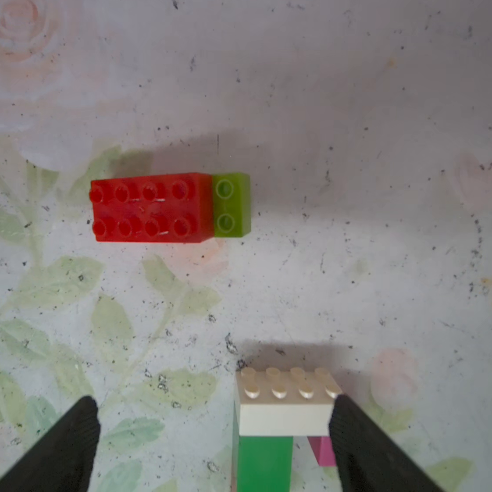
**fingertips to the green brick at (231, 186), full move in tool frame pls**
0.8cm to the right, 4.4cm up, 8.3cm forward

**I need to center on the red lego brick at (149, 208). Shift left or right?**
left

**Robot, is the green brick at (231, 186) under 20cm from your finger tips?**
yes

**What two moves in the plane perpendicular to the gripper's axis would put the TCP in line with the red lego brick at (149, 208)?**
3.4cm to the left, 3.4cm up

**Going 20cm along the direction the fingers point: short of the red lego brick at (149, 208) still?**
no

